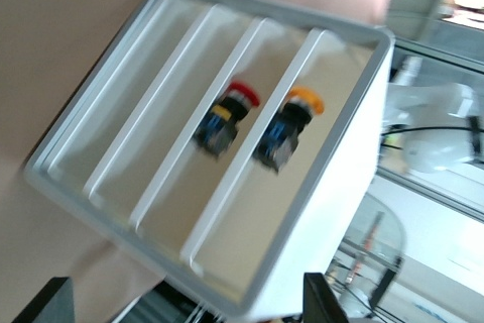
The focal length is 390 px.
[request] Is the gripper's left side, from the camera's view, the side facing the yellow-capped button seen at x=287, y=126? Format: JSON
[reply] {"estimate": "no"}
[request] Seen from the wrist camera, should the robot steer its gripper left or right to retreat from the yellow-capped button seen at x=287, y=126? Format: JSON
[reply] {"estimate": "left"}
